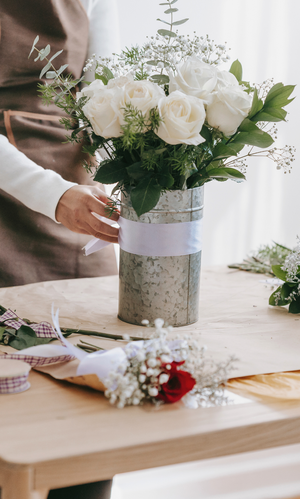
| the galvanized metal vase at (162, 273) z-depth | 1086 mm |
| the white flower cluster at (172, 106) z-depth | 957 mm |
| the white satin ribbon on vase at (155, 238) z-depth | 1069 mm |
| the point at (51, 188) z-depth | 1267 mm |
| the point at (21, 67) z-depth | 1442 mm |
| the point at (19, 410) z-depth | 853 mm |
